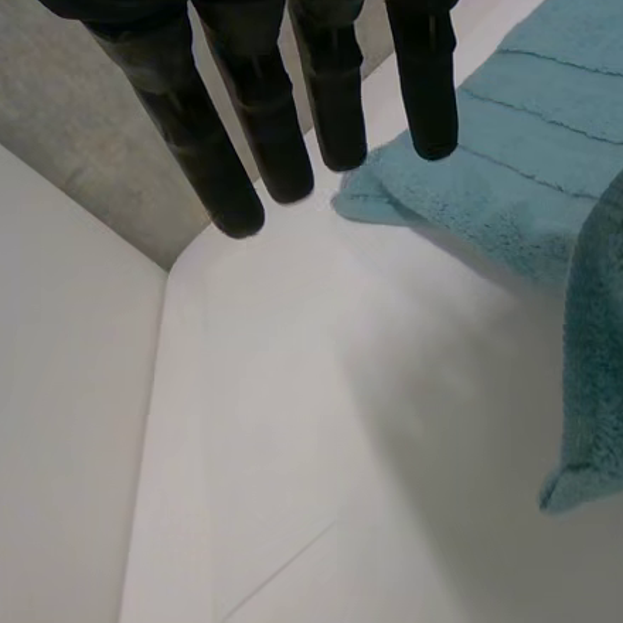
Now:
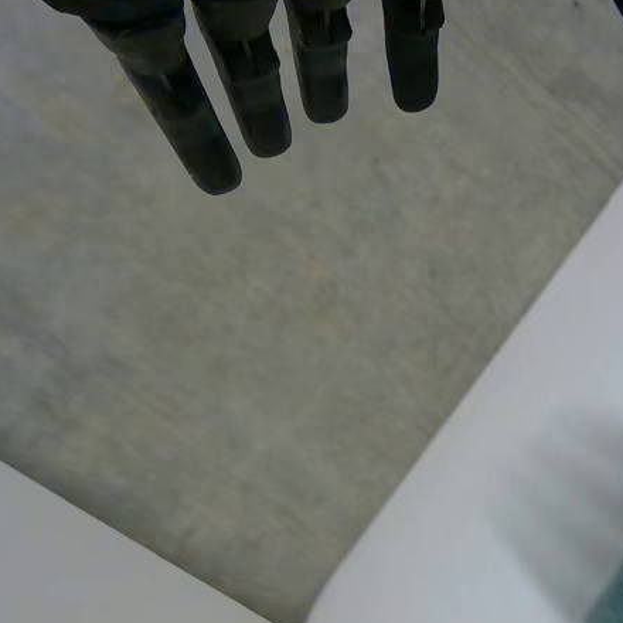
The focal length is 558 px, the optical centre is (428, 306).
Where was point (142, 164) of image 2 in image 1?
out of view
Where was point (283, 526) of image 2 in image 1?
[162, 185]
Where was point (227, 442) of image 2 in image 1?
[116, 101]
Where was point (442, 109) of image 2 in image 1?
out of view
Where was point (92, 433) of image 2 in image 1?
out of view
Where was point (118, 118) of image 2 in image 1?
out of view
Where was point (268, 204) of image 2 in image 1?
out of view
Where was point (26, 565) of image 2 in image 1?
out of view
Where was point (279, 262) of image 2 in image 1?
out of view
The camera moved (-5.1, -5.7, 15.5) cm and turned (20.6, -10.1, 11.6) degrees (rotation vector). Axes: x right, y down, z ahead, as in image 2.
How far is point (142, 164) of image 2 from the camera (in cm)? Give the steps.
Same point in image 1: out of view, so can't triangulate
Depth ≈ 48.7 cm
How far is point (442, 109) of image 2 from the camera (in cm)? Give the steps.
Same point in image 1: out of view, so can't triangulate
Depth ≈ 54.0 cm
